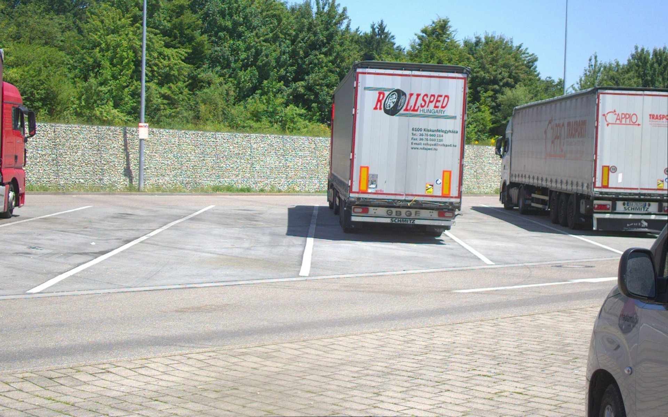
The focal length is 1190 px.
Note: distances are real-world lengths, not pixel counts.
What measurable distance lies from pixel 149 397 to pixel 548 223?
3054 cm

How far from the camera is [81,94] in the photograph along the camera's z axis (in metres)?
48.7

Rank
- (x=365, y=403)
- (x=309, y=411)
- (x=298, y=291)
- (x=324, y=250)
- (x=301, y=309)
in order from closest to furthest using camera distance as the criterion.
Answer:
(x=309, y=411) → (x=365, y=403) → (x=301, y=309) → (x=298, y=291) → (x=324, y=250)

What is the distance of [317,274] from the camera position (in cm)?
1948

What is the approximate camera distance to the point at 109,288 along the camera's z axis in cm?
1637

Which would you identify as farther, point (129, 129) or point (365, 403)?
point (129, 129)

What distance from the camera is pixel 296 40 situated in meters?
59.3

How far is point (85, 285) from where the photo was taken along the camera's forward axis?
16.6 m

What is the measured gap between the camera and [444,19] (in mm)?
69594

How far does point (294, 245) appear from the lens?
2481 centimetres

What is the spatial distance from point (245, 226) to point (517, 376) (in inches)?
840

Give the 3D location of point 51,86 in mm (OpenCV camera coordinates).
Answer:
(-11374, -4752, 48401)

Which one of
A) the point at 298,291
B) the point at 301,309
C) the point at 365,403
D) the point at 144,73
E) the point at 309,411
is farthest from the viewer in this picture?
the point at 144,73

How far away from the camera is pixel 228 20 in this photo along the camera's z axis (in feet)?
186

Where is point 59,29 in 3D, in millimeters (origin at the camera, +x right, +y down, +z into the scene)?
(-11797, -7520, 51594)

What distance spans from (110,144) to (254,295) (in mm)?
33182

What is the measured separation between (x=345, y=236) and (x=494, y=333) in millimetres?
16988

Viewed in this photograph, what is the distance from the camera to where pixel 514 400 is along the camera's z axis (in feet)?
25.6

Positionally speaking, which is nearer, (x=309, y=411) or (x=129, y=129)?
(x=309, y=411)

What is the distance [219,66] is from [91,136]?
34.6 ft

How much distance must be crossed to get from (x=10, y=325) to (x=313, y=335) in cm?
313

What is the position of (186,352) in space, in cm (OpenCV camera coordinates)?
(-123, 125, 1010)

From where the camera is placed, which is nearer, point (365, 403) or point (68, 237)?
point (365, 403)
